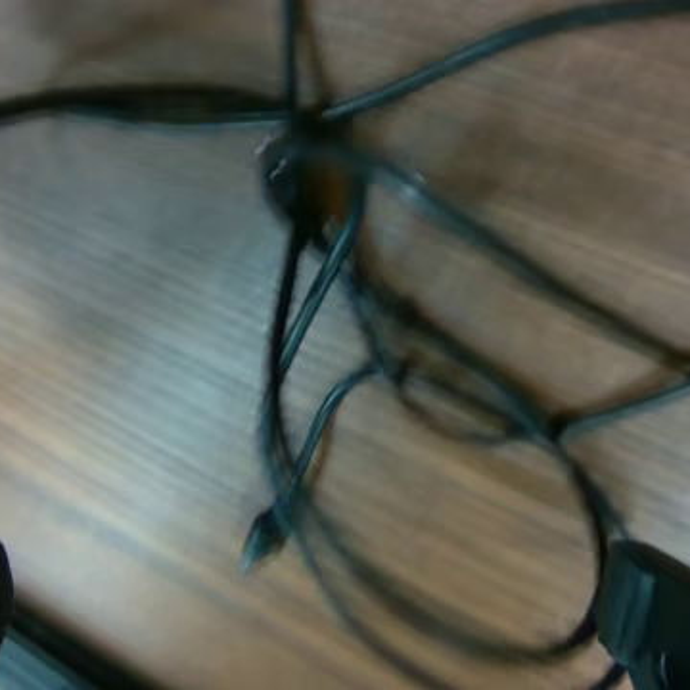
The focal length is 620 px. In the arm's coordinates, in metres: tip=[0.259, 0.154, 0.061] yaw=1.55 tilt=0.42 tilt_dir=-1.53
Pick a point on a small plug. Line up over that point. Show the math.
Small plug: at (265, 537)
Spot straight below the gripper: (437, 367)
Offset right in the image ≈ -0.052 m
Offset up in the image ≈ -0.078 m
Image right, in the arm's axes = (cos(yaw), sin(yaw)) = (cos(1.55), sin(1.55)) = (0.021, 1.000)
Image up, in the arm's axes = (-sin(yaw), cos(yaw)) = (-1.000, 0.021)
Move = offset right × image right + offset up × image up = -0.052 × (0.021, 1.000) + (-0.078) × (-1.000, 0.021) = (0.077, -0.054) m
New position = tip + move = (0.259, 0.154) + (0.077, -0.054) = (0.336, 0.100) m
Length of the move = √(0.077² + (-0.054)²) = 0.094 m
Already lined up (within 0.02 m)? 0.094 ≥ 0.02, so no
